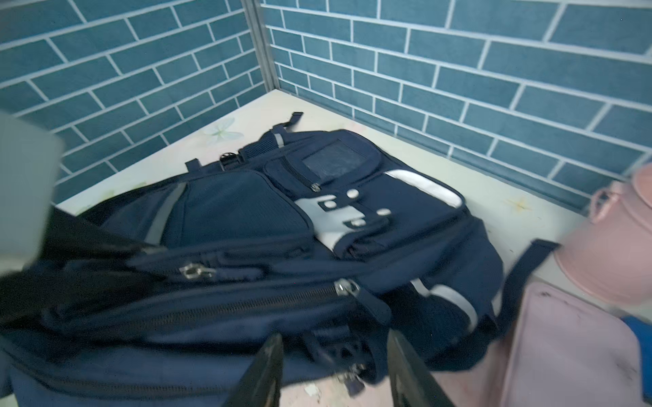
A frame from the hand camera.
Guess how far pixel (521, 31) is from the lens.
29.8 cm
Give me the range from the camera to pixel (111, 191).
46.0 cm
I want to know how far pixel (546, 273) is from the camera.
28.9 cm
How much further from the lens than pixel (544, 89) is pixel (72, 131)?
15.2 cm
how far between pixel (521, 31) and pixel (544, 89)
7.9 cm
How far is pixel (67, 69) from pixel (546, 273)?
83.9 cm
Estimate how far pixel (72, 131) lies from pixel (111, 191) in the physical scene.
14.3 cm
Taking pixel (421, 235) as the closer one, how much farther is pixel (67, 69)?
16.6 cm
